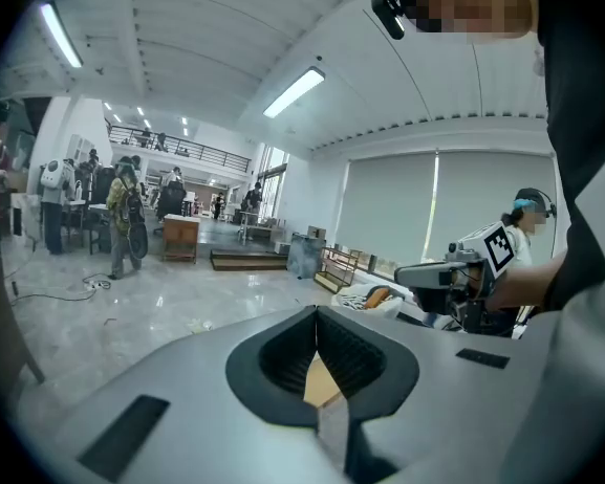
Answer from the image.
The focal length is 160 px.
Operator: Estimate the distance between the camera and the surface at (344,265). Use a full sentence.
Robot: The range from the camera to the surface at (344,265) is 2.94 meters.
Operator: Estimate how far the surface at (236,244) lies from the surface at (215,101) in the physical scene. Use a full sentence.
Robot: The surface at (215,101) and the surface at (236,244) sit about 2.93 meters from each other.
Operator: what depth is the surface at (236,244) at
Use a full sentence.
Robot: The range from the camera to the surface at (236,244) is 3.57 meters.
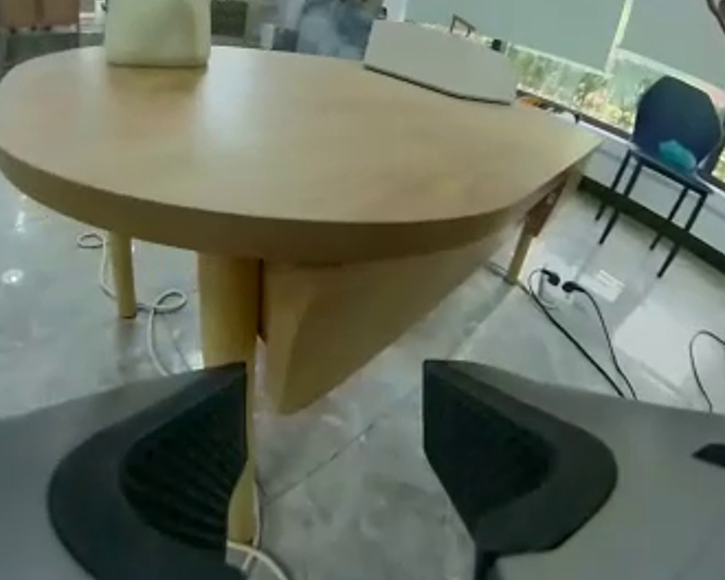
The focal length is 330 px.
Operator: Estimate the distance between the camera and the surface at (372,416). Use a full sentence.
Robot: The range from the camera to the surface at (372,416) is 0.55 meters.
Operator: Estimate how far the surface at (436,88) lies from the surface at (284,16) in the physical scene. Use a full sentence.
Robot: The surface at (284,16) and the surface at (436,88) sit about 3.91 meters from each other.
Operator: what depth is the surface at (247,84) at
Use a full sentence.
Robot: The range from the camera to the surface at (247,84) is 0.22 meters.
